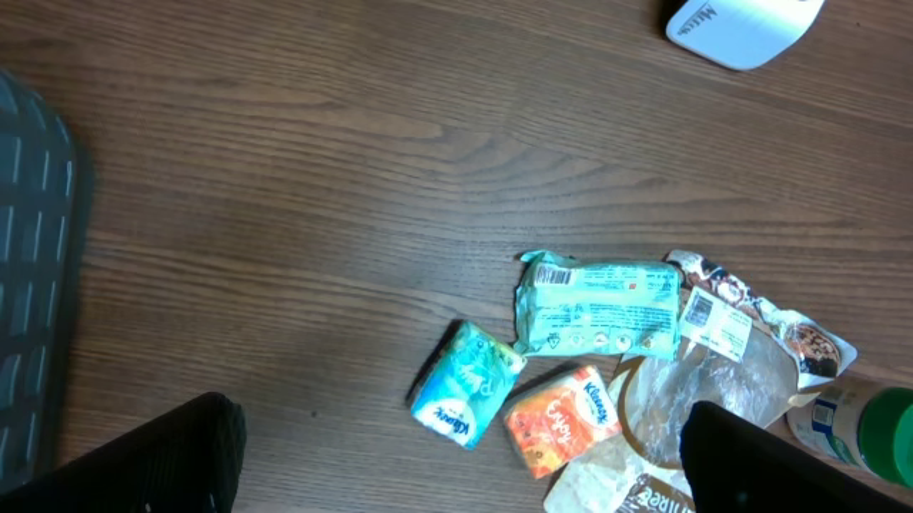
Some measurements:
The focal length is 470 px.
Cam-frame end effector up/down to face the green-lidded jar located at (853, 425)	down
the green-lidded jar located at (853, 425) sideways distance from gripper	11.2 inches right
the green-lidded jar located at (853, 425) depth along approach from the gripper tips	6.8 inches
